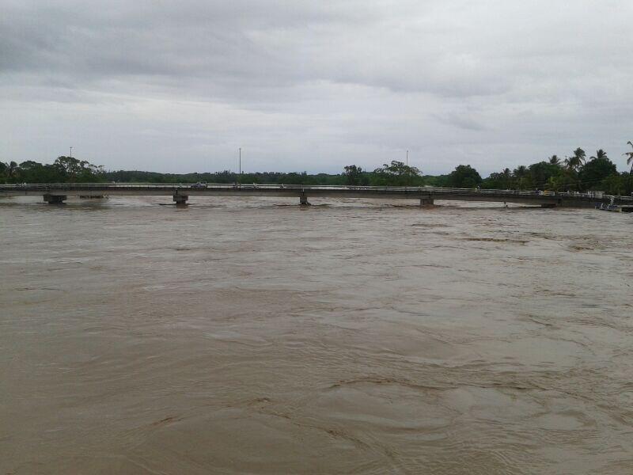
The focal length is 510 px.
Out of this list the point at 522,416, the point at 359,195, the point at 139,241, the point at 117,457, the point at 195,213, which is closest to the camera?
the point at 117,457

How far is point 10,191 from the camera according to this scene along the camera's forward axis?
234 feet

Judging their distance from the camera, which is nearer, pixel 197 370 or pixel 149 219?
pixel 197 370

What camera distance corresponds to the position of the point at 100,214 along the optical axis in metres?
55.8

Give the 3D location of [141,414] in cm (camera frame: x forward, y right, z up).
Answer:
(611, -211, -213)

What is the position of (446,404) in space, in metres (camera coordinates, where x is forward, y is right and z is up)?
(6.50, 1.67, -2.15)

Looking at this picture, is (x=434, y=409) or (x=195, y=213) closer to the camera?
(x=434, y=409)

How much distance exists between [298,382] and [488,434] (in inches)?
105

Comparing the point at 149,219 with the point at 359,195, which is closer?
the point at 149,219

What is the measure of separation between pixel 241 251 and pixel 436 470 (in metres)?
19.0

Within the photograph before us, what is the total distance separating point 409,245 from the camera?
26766 millimetres

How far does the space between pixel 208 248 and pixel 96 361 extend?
16877mm

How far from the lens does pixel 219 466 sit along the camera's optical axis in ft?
16.6

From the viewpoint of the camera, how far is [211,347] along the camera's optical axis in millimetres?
8711

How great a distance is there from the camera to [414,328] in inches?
393

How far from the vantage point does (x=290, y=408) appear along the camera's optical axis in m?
6.38

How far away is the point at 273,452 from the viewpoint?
5.36 meters

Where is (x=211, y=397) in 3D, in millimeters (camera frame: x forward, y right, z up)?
(6680, -1382, -2113)

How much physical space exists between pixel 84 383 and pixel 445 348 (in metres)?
5.77

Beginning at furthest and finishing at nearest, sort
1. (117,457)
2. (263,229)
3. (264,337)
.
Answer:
(263,229) > (264,337) > (117,457)

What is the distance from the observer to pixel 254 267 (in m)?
18.4

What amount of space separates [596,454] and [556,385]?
1.85 metres

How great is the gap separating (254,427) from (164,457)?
1.06m
